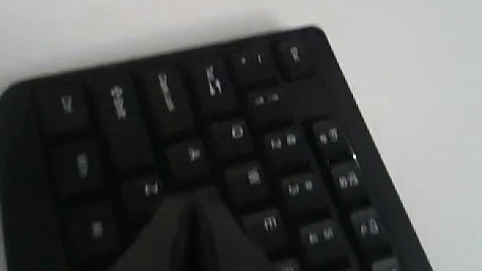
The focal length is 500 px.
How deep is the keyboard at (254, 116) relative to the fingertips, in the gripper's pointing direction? About 8.1 cm along the axis.
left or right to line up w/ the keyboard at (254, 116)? Should be right.
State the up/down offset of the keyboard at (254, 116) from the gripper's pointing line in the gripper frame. Should be 0.6 cm up.
